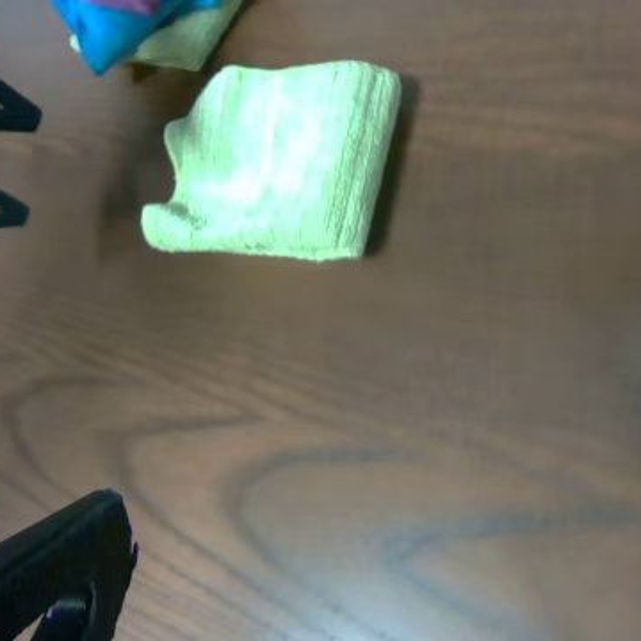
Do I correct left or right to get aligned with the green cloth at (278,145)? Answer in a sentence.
Aligning the TCP with the green cloth at (278,145) requires a shift to the left.

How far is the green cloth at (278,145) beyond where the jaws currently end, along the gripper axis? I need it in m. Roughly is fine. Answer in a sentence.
Ignoring sideways offset, the green cloth at (278,145) is ahead of the fingertips along the approach axis by 0.29m.

